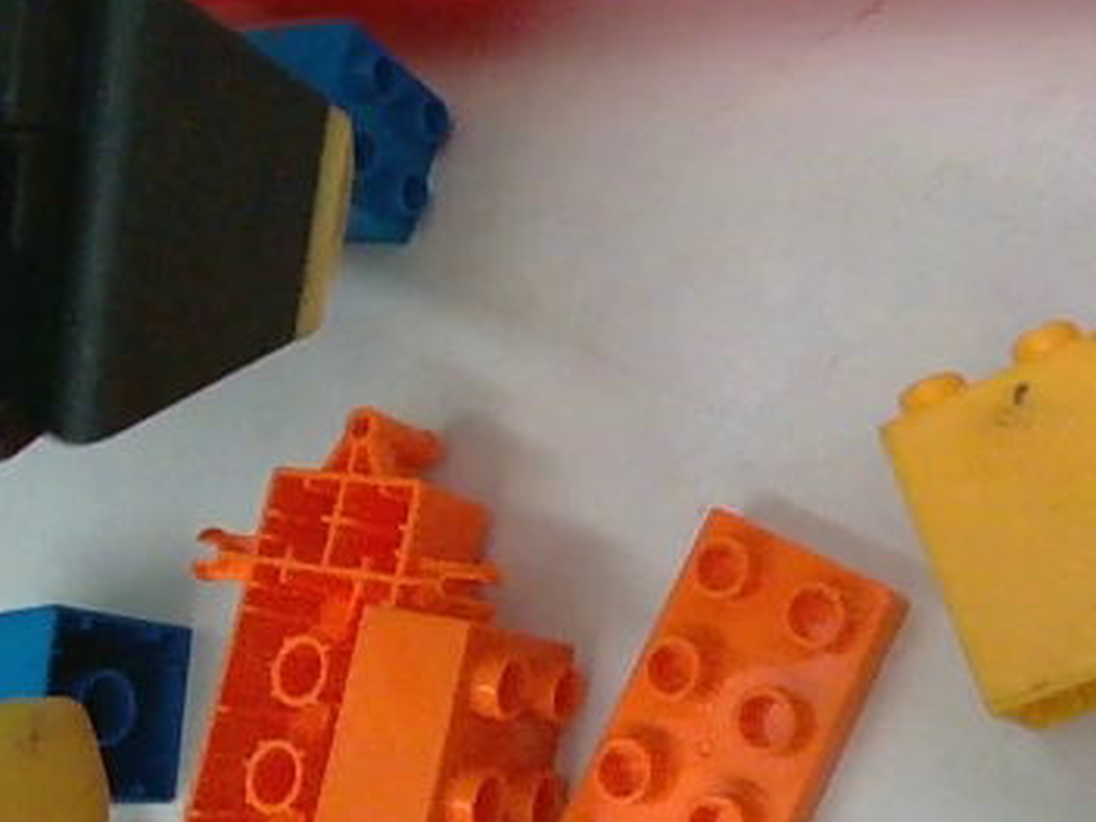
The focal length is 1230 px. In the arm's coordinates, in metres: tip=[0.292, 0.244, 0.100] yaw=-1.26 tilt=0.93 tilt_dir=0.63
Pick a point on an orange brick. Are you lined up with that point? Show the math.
Orange brick: pixel (699, 795)
Going straight down, the gripper lands at: (946, 800)
Offset right in the picture ≈ -0.034 m
Offset up in the picture ≈ 0.000 m
Picture right, in the arm's axes = (cos(yaw), sin(yaw)) = (cos(-1.26), sin(-1.26)) = (0.306, -0.952)
Picture up, in the arm's axes = (-sin(yaw), cos(yaw)) = (0.952, 0.306)
Move = offset right × picture right + offset up × picture up = -0.034 × (0.306, -0.952) + 0.000 × (0.952, 0.306) = (-0.010, 0.032) m
New position = tip + move = (0.292, 0.244) + (-0.010, 0.032) = (0.282, 0.276) m
Distance to move = √((-0.010)² + 0.032²) = 0.034 m
Lined up (within 0.02 m)? 0.034 ≥ 0.02, so no
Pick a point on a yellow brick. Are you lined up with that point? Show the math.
Yellow brick: pixel (1085, 577)
Going straight down, the gripper lands at: (946, 800)
Offset right in the picture ≈ 0.024 m
Offset up in the picture ≈ 0.023 m
Picture right, in the arm's axes = (cos(yaw), sin(yaw)) = (cos(-1.26), sin(-1.26)) = (0.306, -0.952)
Picture up, in the arm's axes = (-sin(yaw), cos(yaw)) = (0.952, 0.306)
Move = offset right × picture right + offset up × picture up = 0.024 × (0.306, -0.952) + 0.023 × (0.952, 0.306) = (0.029, -0.016) m
New position = tip + move = (0.292, 0.244) + (0.029, -0.016) = (0.321, 0.228) m
Distance to move = √(0.029² + (-0.016)²) = 0.033 m
Lined up (within 0.02 m)? 0.033 ≥ 0.02, so no
